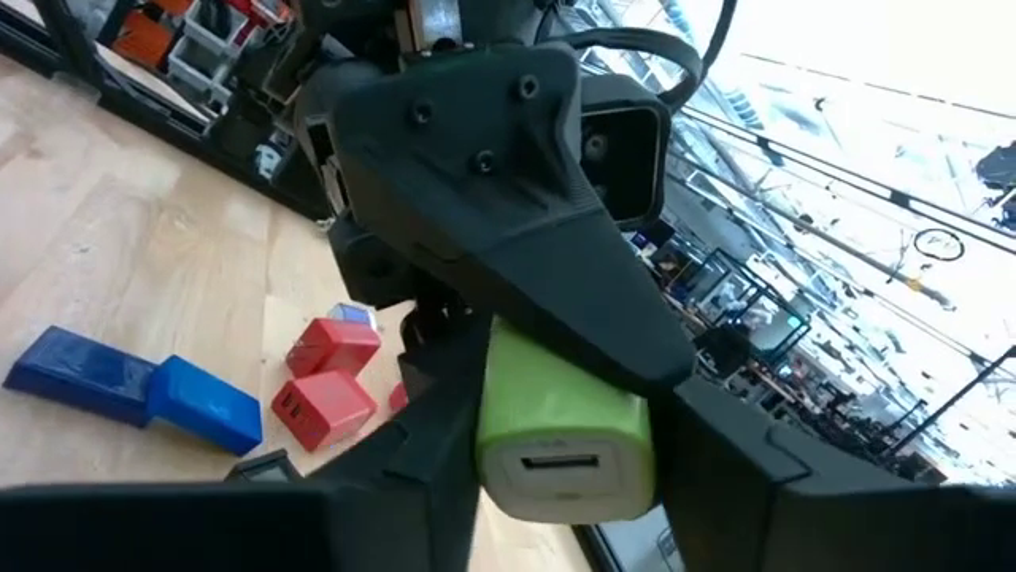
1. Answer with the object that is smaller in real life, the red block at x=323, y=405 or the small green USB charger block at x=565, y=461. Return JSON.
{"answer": "small green USB charger block"}
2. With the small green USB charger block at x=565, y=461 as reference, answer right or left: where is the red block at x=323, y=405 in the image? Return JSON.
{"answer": "left"}
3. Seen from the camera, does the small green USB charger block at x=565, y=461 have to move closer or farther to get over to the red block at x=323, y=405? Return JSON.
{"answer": "farther"}
